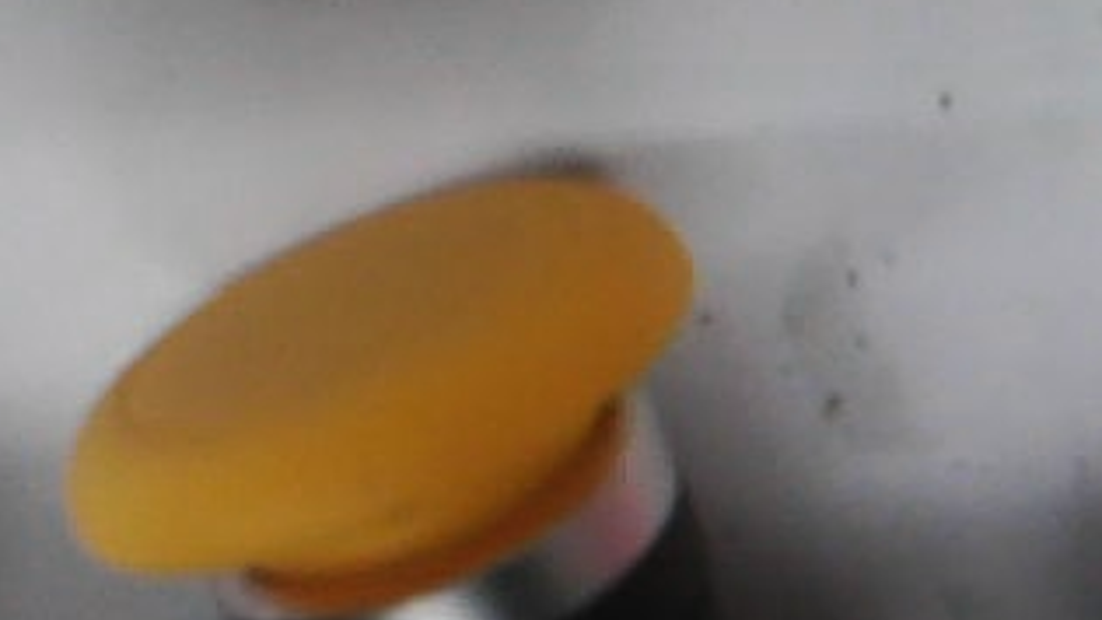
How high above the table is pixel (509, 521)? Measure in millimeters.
24 millimeters
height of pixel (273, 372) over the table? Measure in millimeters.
17 millimeters
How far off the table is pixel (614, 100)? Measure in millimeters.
0 millimeters
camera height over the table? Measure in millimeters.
115 millimeters
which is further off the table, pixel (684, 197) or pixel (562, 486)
Pixel (562, 486)
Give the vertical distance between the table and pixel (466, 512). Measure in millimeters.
25 millimeters
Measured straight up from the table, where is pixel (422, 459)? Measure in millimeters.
25 millimeters
